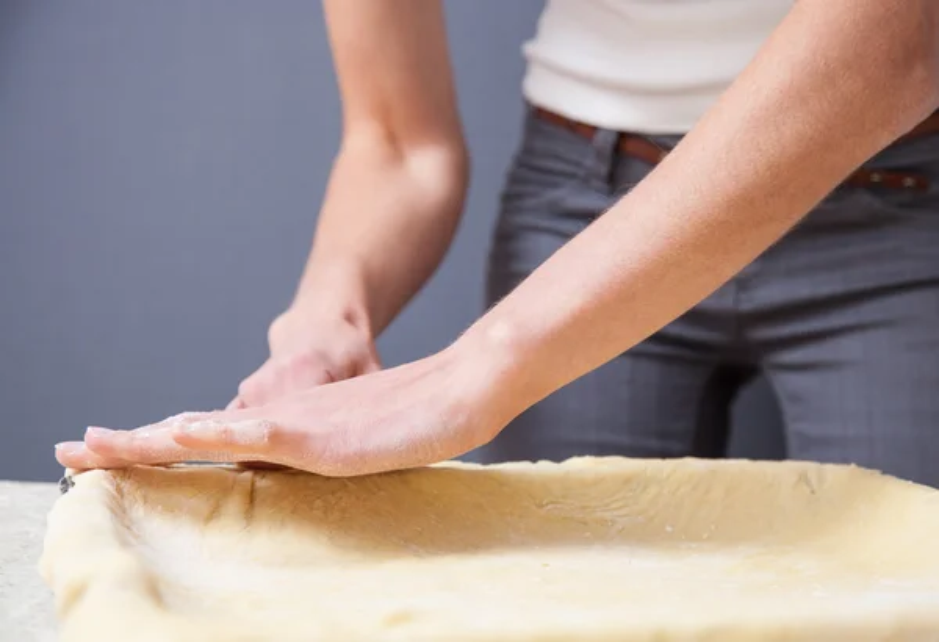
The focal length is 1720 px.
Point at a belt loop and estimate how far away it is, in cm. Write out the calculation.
Pixel: (604, 157)
Edges: (606, 130), (608, 190)
Size in pixels = √((608 − 606)² + (190 − 130)²) = 60 px
True size ≈ 4.4 cm
Depth = focal length × true size ÷ size in pixels = 1720 × 4.4 ÷ 60 = 126.1 cm
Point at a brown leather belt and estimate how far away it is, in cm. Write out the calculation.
Pixel: (658, 154)
Edges: (536, 116), (927, 179)
Size in pixels = √((927 − 536)² + (179 − 116)²) = 396 px
True size ≈ 28.6 cm
Depth = focal length × true size ÷ size in pixels = 1720 × 28.6 ÷ 396 = 124.2 cm
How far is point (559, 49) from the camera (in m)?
1.312
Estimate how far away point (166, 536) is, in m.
0.958
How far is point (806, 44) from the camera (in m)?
0.991
